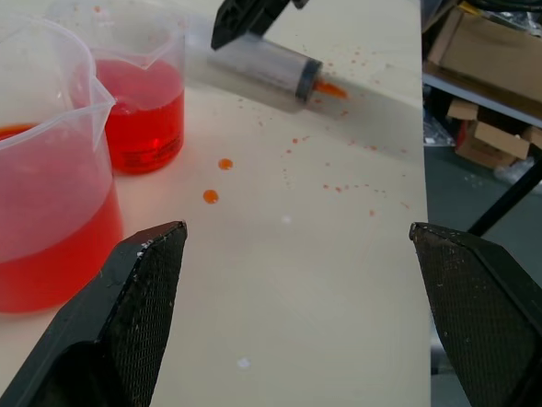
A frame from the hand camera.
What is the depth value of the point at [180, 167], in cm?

25 centimeters.

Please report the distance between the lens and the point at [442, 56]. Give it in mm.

1177 millimeters.

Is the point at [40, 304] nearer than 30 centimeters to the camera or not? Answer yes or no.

Yes.

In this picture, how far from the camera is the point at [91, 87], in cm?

14 centimeters.

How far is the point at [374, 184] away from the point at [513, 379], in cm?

22 centimeters.

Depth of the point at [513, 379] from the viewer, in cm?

6 centimeters.

